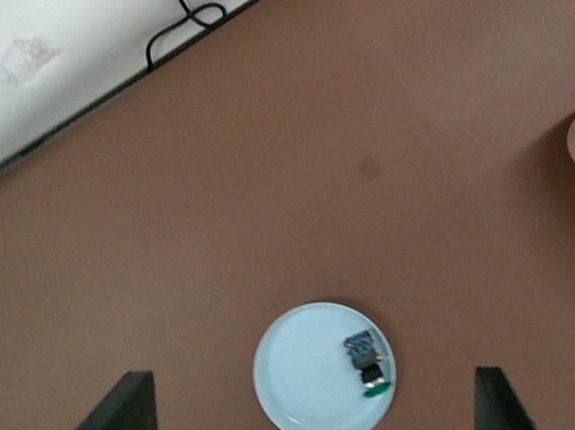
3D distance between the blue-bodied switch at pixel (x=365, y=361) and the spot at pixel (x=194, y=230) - 29 centimeters.
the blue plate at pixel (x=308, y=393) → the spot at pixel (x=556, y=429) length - 32 centimeters.
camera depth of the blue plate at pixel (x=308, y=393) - 74 centimeters.
